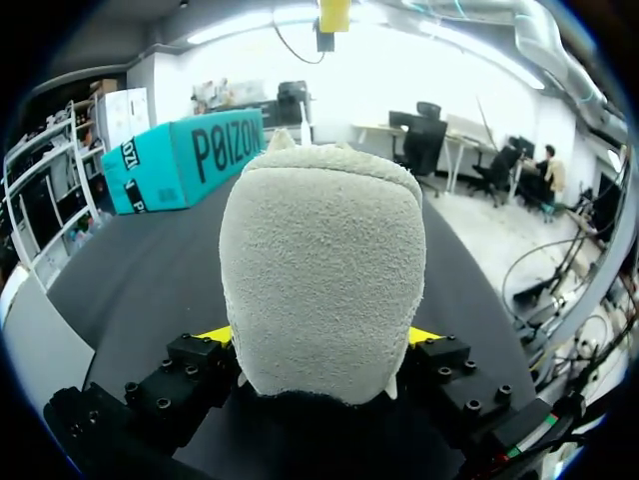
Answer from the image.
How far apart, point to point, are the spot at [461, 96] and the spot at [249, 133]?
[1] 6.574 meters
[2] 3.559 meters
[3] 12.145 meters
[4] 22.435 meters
2
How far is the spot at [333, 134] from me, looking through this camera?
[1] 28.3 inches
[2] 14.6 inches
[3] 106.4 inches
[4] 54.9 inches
3
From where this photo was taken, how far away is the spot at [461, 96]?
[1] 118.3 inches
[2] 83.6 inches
2
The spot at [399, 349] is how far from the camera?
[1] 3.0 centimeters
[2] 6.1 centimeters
2
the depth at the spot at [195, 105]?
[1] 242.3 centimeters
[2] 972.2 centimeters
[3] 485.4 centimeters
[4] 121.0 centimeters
1
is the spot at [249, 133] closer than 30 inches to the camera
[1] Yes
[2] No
1
